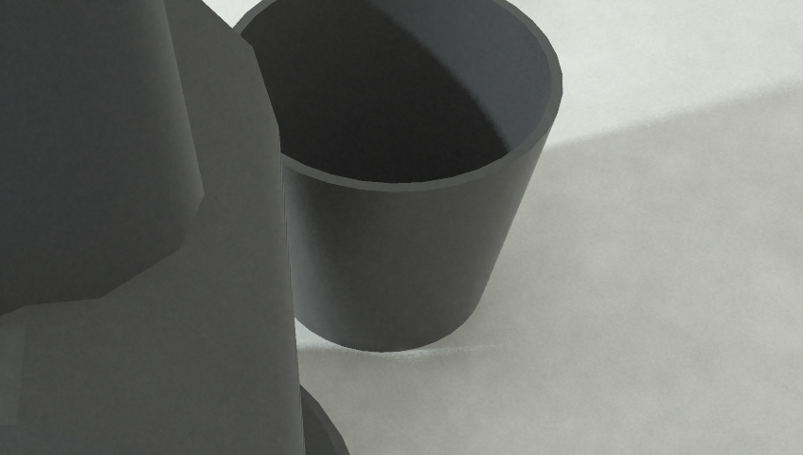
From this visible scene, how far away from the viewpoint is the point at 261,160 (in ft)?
0.900

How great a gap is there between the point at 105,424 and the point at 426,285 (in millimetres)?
184

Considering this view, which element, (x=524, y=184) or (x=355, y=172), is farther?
(x=355, y=172)

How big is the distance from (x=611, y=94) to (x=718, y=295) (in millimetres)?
95

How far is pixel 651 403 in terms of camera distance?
39.5 centimetres

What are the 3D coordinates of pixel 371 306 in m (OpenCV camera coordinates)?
(-0.008, 0.022, 0.382)

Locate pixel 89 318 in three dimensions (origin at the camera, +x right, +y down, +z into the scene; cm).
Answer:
(-4.7, 1.4, 21.0)

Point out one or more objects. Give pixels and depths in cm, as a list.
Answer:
- cup [401, 127]: 42.7 cm

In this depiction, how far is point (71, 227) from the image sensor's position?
7.92 inches

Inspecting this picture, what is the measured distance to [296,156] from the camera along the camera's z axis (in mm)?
418

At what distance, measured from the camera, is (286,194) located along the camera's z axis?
0.352 meters

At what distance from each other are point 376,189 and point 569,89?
0.557 feet

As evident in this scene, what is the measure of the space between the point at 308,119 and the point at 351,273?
0.066 metres

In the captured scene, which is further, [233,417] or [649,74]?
[649,74]

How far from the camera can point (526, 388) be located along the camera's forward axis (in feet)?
1.300

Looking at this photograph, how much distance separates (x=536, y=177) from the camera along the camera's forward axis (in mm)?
457

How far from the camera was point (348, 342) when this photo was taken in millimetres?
401

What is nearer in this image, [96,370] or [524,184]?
[96,370]
